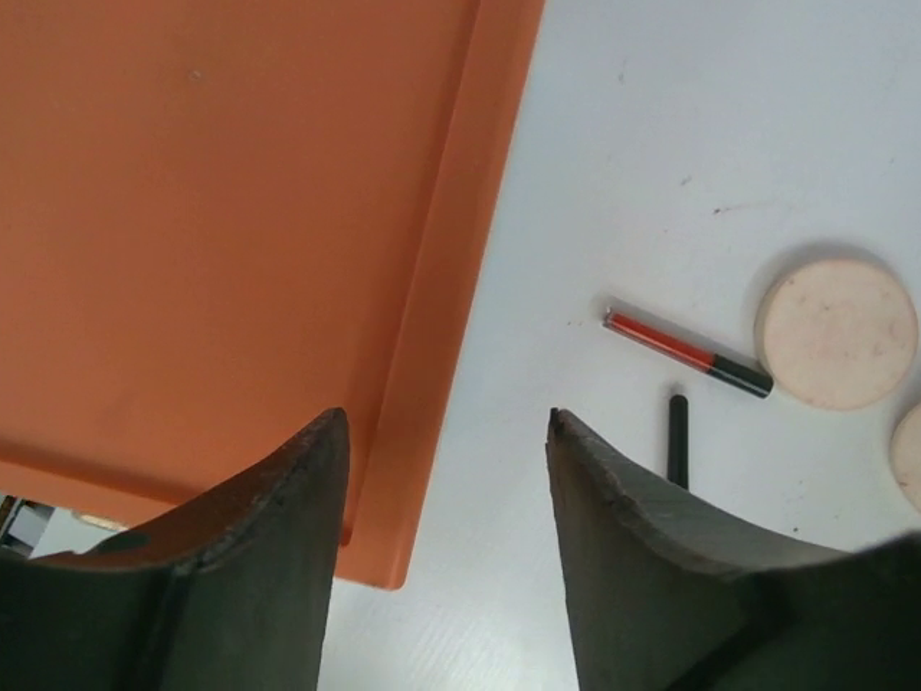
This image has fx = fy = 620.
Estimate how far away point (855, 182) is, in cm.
36.3
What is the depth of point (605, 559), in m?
0.093
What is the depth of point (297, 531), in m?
0.099
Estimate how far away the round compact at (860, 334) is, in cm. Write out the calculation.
Real size ≈ 9.3 cm
Endpoints: (757, 334), (917, 334)
Size in pixels = 917 - 757 = 160 px
Distance = focal length * real size / size in pixels = 620 * 9.3 / 160 = 36.0 cm
